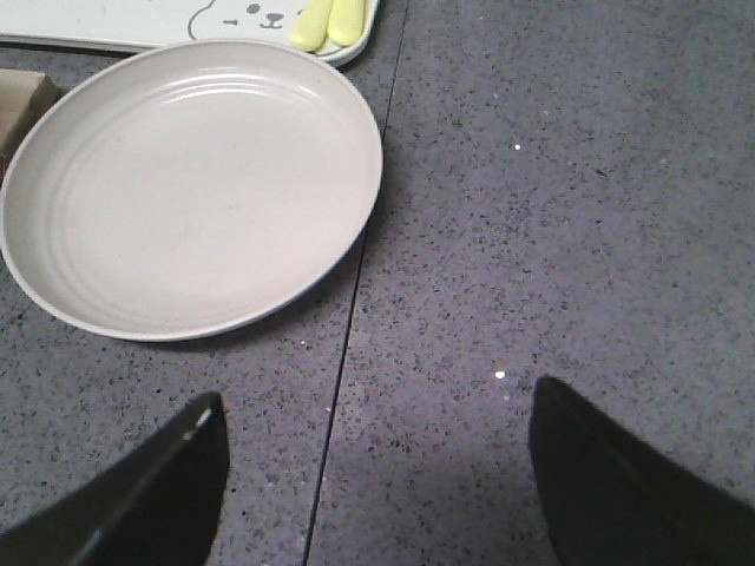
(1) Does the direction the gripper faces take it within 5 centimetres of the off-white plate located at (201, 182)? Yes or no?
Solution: No.
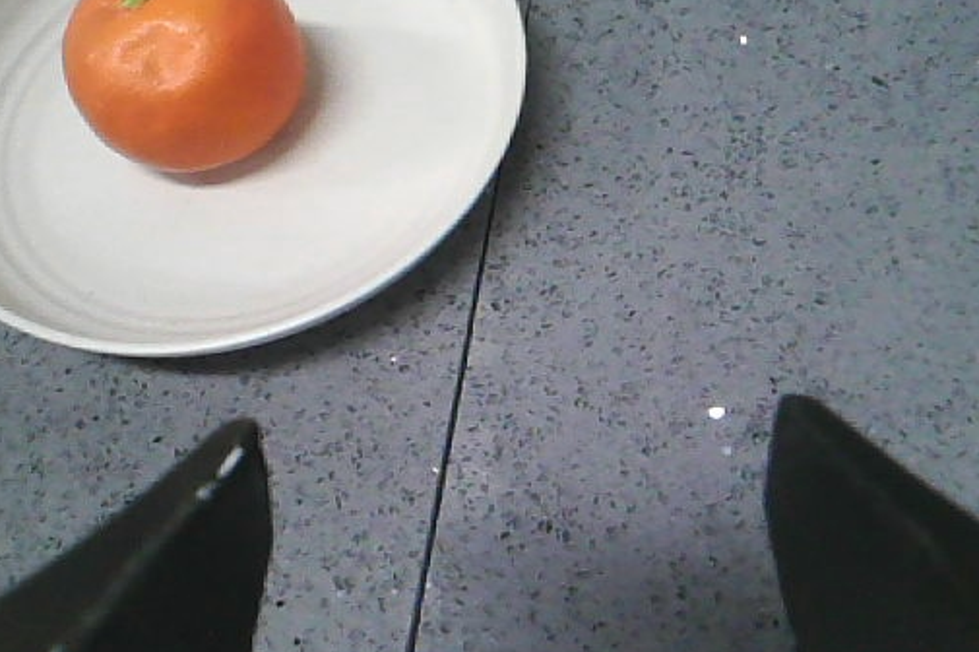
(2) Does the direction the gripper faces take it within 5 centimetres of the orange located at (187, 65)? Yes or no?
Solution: No.
